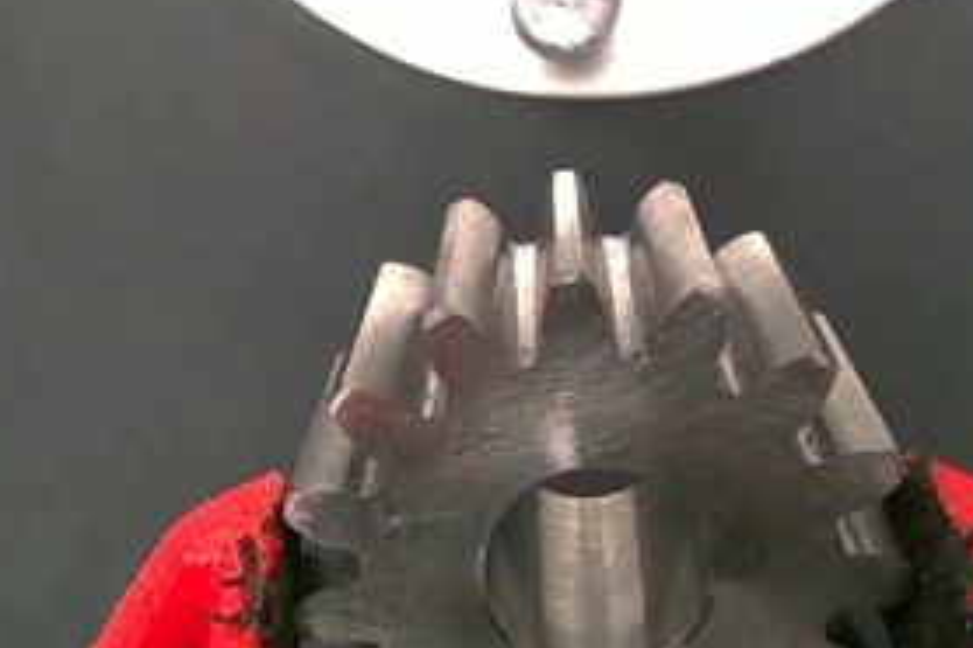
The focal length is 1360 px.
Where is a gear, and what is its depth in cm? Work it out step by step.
Position in the image: (537, 586)
Edges: (325, 390), (863, 609)
Span in pixels = √((863 − 325)² + (609 − 390)²) = 581 px
Real span ≈ 3.8 cm
Distance from the camera = focal length × real span ÷ span in pixels = 1360 × 3.8 ÷ 581 = 8.9 cm
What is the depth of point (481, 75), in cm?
18.8
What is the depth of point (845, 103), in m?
0.193
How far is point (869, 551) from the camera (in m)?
0.087
